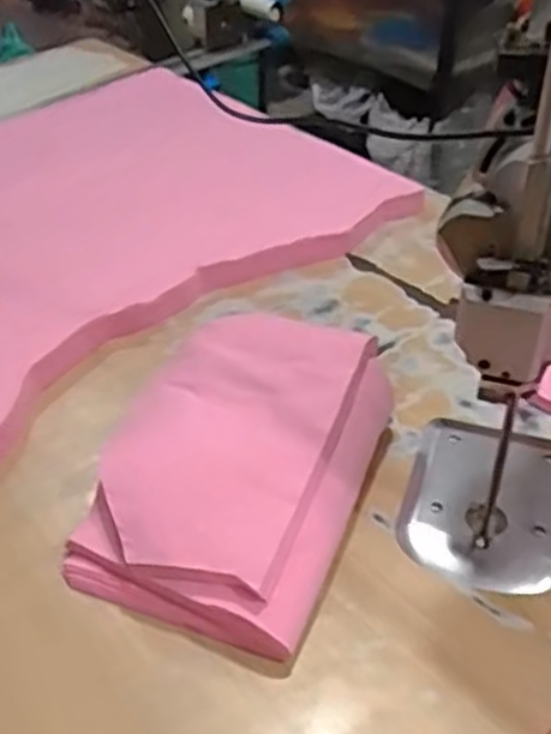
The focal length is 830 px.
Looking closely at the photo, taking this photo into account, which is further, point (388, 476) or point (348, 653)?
point (388, 476)

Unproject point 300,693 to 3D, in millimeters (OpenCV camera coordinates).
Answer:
(26, 332, 822)

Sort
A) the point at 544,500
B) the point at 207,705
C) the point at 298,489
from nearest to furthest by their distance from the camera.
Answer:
the point at 207,705 < the point at 298,489 < the point at 544,500

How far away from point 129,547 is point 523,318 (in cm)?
47.2

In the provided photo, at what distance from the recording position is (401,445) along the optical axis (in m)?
1.10

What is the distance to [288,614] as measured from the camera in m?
0.85

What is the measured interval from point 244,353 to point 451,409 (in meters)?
0.30

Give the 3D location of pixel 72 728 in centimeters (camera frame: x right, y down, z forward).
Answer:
(-20.3, 36.2, 80.1)

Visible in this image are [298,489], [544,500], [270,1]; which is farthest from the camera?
[270,1]

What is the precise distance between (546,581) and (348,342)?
356 millimetres

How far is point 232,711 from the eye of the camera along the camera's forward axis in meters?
0.81

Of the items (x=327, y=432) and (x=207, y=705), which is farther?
(x=327, y=432)

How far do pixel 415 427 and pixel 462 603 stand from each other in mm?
287

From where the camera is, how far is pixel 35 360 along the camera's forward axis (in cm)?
120.1

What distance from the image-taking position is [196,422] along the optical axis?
3.296ft

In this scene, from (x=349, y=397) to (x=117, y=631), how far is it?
14.84 inches

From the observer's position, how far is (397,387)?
1204 mm

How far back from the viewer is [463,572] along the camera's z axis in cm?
93.5

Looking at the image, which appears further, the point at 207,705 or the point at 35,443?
the point at 35,443

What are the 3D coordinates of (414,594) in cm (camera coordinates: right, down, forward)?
(15.5, 25.4, 91.3)

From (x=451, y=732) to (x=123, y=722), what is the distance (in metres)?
0.32

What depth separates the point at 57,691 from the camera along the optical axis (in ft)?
2.73

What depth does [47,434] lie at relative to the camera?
110.8 cm
